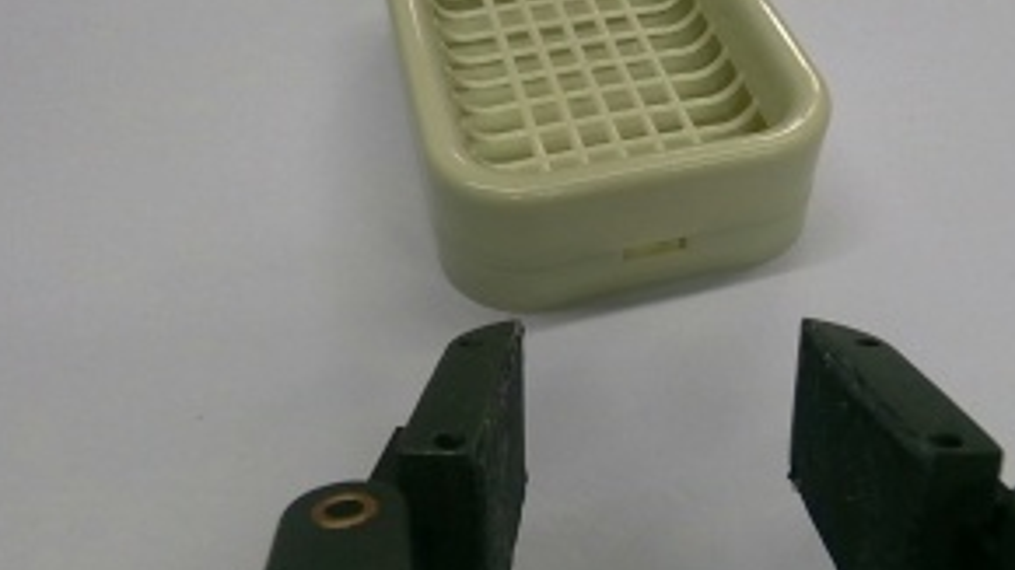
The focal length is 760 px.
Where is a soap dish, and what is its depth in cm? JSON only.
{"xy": [621, 96], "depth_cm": 18.3}
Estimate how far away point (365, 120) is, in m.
0.20
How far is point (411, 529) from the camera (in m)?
0.07
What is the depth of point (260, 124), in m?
0.20
